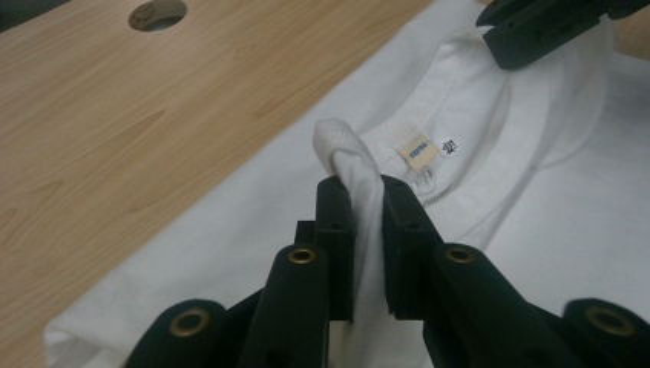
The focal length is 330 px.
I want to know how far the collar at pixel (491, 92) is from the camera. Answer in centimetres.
17 cm
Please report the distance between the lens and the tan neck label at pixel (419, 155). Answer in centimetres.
16 cm
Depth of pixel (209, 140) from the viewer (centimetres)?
20 cm
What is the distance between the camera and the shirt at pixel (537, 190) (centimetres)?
17 cm
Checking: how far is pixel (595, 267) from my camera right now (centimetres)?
15 cm
